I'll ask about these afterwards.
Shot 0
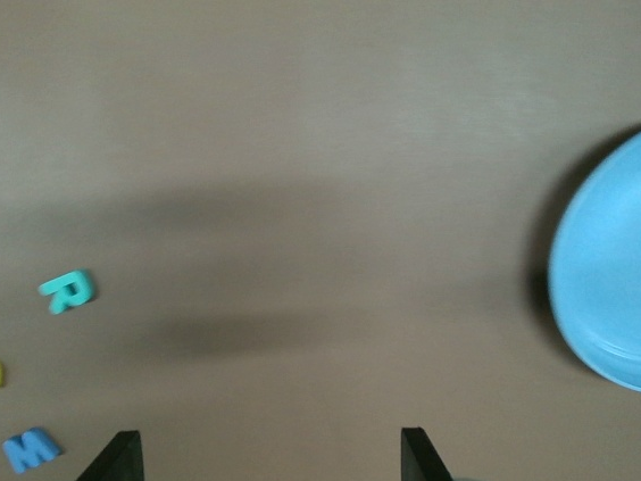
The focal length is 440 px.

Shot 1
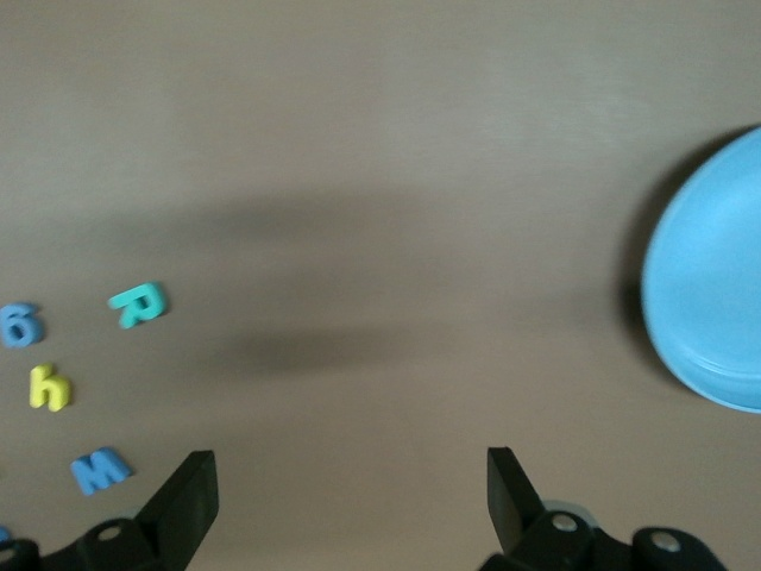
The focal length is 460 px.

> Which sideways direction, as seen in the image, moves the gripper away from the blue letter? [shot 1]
Right
